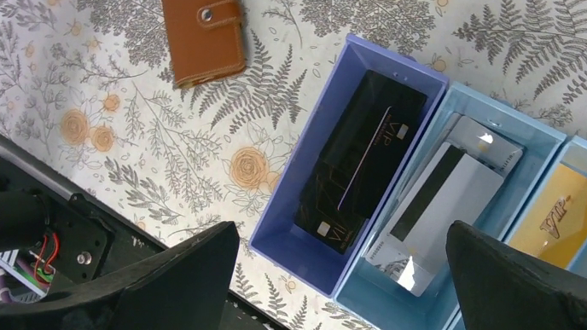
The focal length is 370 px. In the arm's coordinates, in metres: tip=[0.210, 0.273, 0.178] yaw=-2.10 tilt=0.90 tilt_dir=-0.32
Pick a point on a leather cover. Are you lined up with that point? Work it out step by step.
Leather cover: at (201, 5)
Where the gripper would land, going straight down: (380, 210)
Gap right in the image ≈ -0.176 m
Gap up in the image ≈ 0.186 m
Image right, in the arm's axes = (cos(yaw), sin(yaw)) = (cos(-2.10), sin(-2.10)) = (-0.505, -0.863)
Image up, in the arm's axes = (-sin(yaw), cos(yaw)) = (0.863, -0.505)
Move = gap right × image right + gap up × image up = -0.176 × (-0.505, -0.863) + 0.186 × (0.863, -0.505) = (0.249, 0.058) m
Target = tip + move = (0.210, 0.273) + (0.249, 0.058) = (0.459, 0.331) m
Length of the move = √(0.249² + 0.058²) = 0.256 m
Lined up (within 0.02 m)? 0.256 ≥ 0.02, so no
